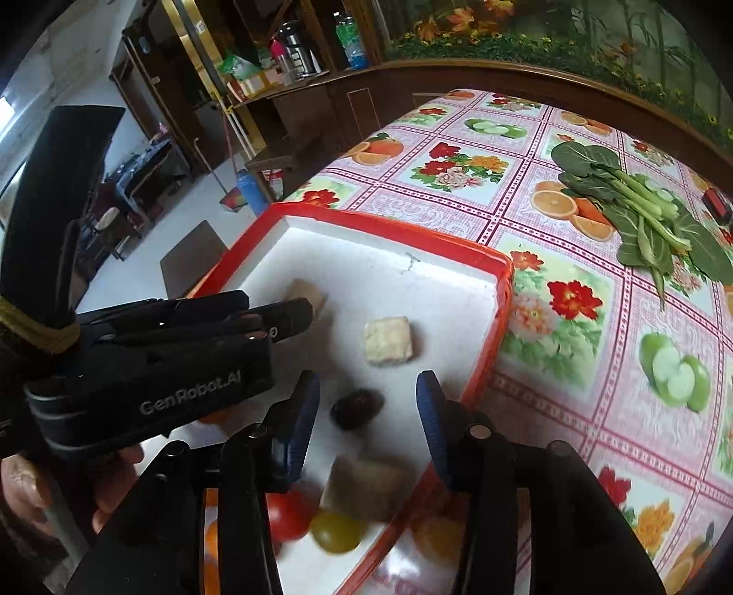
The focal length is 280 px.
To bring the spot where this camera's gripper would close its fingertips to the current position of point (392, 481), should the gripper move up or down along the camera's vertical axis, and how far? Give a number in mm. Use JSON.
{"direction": "down", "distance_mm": 37}

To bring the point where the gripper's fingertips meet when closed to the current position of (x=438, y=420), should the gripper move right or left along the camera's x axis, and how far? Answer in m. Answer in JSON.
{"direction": "right", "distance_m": 0.023}

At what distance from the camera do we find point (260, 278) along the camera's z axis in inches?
8.78

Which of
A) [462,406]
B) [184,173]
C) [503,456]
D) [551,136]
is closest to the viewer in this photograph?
[503,456]

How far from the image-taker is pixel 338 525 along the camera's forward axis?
0.099 metres

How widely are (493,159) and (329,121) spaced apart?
1186mm

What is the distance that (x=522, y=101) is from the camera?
0.317 m

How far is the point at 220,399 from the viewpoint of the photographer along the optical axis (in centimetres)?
7.2

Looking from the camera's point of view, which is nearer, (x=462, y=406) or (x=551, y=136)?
(x=462, y=406)

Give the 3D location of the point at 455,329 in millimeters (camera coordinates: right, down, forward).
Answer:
(53, 14, 159)

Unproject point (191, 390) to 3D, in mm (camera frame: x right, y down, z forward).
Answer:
(-47, 23, 64)

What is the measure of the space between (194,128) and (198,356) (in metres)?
3.819

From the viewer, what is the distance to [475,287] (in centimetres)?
17.0

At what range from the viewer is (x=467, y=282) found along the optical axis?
0.173 metres

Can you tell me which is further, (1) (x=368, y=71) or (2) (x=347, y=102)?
(2) (x=347, y=102)

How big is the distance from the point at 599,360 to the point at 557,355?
1.21 inches

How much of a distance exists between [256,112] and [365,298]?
192.7cm

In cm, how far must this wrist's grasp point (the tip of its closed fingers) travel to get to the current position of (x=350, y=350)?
4.1

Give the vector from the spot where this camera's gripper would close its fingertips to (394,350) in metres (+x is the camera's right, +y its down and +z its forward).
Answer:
(0.014, -0.013, 0.011)

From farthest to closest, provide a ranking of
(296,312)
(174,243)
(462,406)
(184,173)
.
(184,173)
(174,243)
(296,312)
(462,406)

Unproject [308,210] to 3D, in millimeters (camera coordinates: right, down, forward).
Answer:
(-46, -76, 217)

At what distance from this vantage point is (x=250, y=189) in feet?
5.022

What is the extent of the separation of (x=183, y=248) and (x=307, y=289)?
0.974 m

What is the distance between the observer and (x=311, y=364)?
0.169 metres

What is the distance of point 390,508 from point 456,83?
1.234m

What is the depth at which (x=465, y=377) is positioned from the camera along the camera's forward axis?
0.143m
